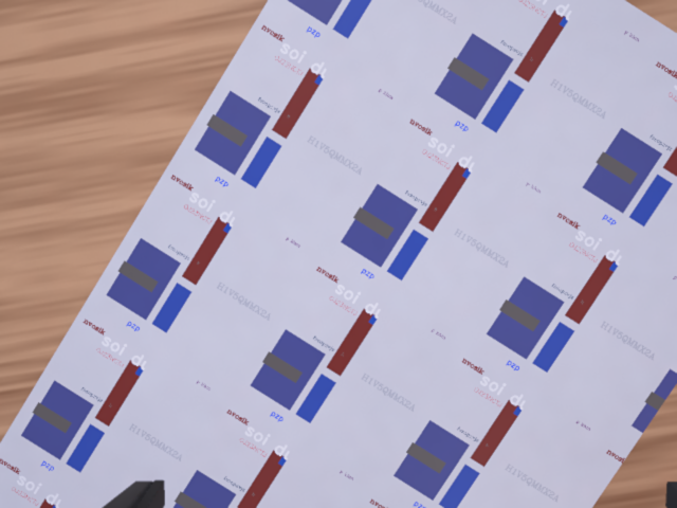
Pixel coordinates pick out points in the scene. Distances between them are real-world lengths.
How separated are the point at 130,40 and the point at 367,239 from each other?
118 millimetres

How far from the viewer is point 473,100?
0.688ft

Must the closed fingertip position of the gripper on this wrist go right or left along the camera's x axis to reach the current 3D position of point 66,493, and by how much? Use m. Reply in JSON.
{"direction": "left", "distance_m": 0.124}

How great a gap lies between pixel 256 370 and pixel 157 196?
0.256ft

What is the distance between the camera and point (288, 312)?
0.707ft

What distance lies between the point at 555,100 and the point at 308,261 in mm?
112

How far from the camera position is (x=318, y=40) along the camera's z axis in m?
0.210

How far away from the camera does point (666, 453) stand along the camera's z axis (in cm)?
21.5

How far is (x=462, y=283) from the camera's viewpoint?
0.699ft

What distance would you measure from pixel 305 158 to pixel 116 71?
0.079m

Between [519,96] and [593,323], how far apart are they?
0.298 ft

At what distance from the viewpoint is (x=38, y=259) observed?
0.217m

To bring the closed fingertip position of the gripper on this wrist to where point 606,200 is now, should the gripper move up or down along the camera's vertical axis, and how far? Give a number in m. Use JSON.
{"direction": "up", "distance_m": 0.066}

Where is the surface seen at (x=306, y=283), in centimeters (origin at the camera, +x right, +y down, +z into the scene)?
(-1.2, 1.1, 21.5)

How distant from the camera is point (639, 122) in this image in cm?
20.8

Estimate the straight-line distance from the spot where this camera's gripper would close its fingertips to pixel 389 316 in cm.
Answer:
10.9

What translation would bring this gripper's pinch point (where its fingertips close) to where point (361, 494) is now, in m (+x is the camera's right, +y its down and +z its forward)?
(-0.006, 0.048, 0.111)

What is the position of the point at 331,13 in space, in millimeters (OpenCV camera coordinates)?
(-3, -91, 209)

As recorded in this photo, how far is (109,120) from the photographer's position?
0.214 m

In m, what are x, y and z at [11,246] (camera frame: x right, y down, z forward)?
(-0.128, -0.003, 0.217)

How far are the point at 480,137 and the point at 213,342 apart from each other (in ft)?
0.426

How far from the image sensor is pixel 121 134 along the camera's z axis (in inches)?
8.41
